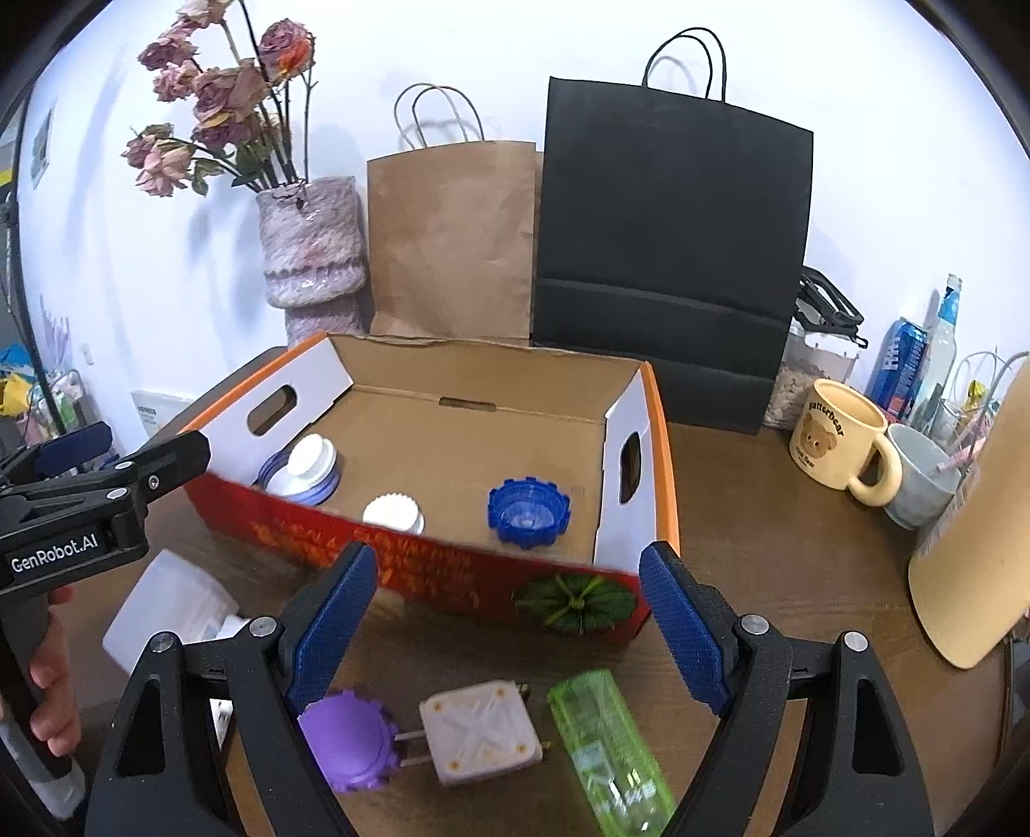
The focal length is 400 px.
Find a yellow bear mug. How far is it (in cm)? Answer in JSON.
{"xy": [838, 434], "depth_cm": 26.7}
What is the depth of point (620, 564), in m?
0.19
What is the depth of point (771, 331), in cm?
30.6
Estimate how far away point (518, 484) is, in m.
0.27
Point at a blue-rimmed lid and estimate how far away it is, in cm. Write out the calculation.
Pixel: (527, 512)
Edge pixels: (487, 512), (570, 512)
Apparent span = 570 - 487 = 83 px
True span ≈ 5.2 cm
Distance = focal length · true span / apparent span = 400 · 5.2 / 83 = 25.1 cm
